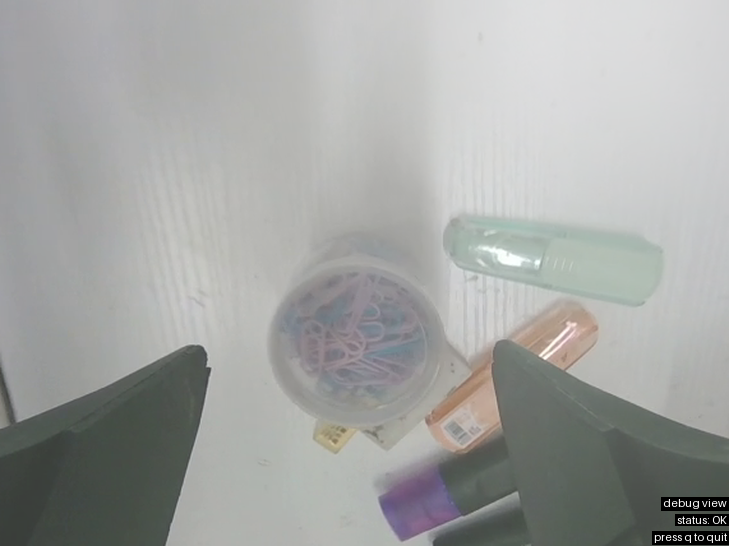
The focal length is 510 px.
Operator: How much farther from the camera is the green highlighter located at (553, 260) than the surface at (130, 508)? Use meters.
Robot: 0.099 m
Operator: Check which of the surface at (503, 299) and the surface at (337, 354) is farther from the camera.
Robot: The surface at (503, 299)
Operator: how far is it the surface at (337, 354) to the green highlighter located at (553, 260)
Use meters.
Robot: 0.094 m
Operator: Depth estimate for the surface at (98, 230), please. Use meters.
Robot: 0.211 m
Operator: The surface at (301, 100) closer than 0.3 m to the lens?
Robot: Yes
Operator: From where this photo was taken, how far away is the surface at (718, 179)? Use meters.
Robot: 0.202 m
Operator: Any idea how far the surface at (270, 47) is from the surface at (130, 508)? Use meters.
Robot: 0.162 m
